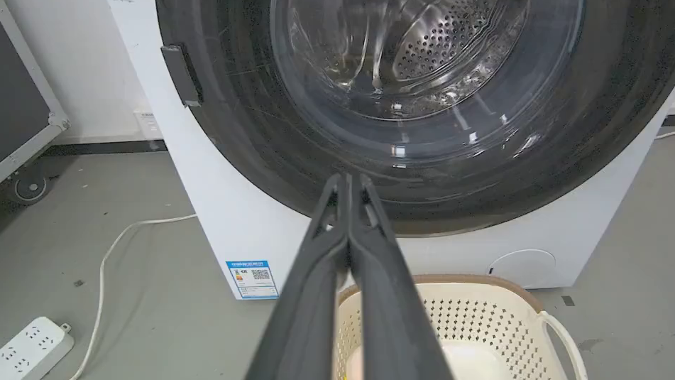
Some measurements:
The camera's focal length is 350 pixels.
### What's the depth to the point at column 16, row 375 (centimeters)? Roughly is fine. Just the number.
59

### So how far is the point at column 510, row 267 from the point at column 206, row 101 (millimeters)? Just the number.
510

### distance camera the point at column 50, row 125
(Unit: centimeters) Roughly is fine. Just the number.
95

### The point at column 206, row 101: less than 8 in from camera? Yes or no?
No

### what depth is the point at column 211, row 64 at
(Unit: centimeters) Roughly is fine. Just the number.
33

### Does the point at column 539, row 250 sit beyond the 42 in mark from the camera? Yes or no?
No

